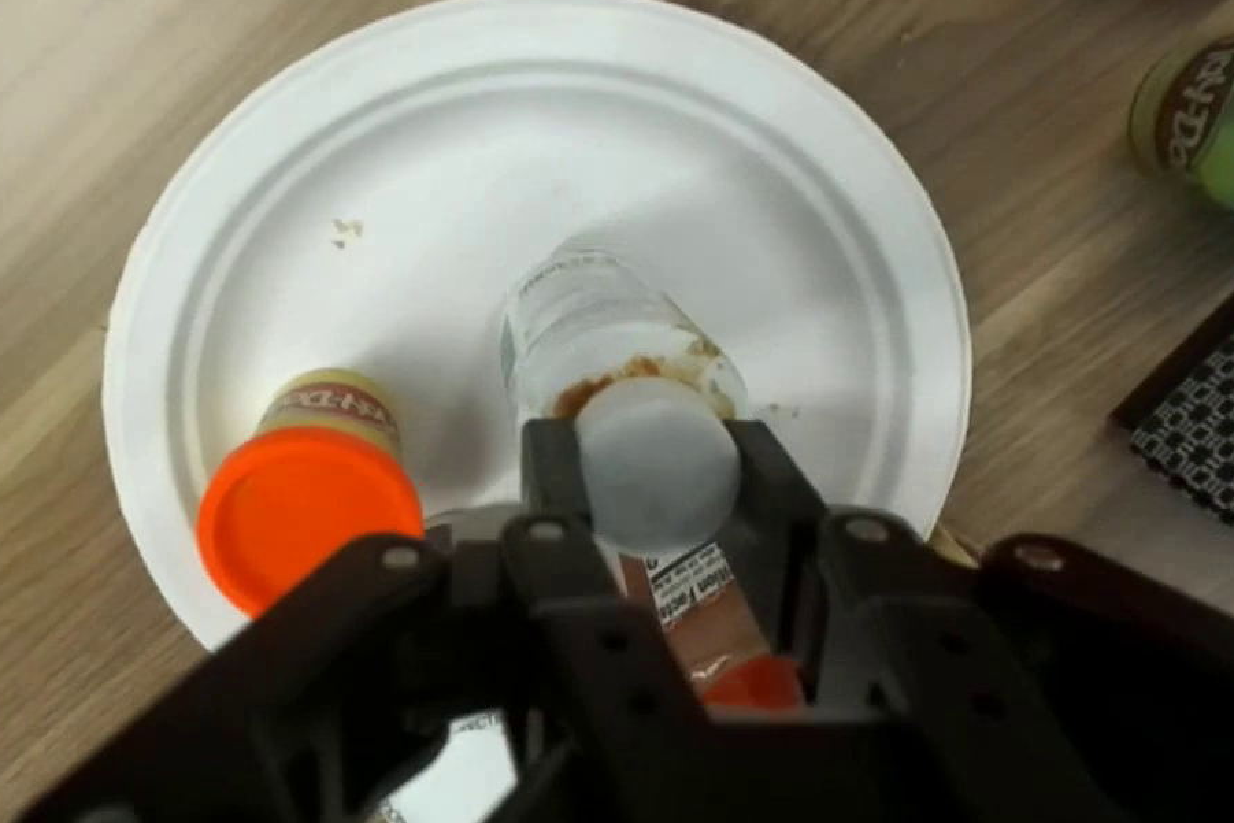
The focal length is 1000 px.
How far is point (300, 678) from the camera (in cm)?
9.8
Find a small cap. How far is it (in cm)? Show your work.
Position in the image: (307, 489)
Edge pixels: (200, 553), (393, 458)
Size in pixels = √((393 − 200)² + (553 − 458)²) = 215 px
Physical size ≈ 4.9 cm
Depth = focal length × physical size ÷ size in pixels = 1000 × 4.9 ÷ 215 = 22.8 cm
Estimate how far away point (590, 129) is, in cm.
24.6
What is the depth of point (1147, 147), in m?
0.244
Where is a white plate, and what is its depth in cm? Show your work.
Position in the image: (521, 119)
Edge pixels: (105, 359), (939, 225)
Size in pixels = √((939 − 105)² + (359 − 225)²) = 845 px
Physical size ≈ 20.3 cm
Depth = focal length × physical size ÷ size in pixels = 1000 × 20.3 ÷ 845 = 24.0 cm
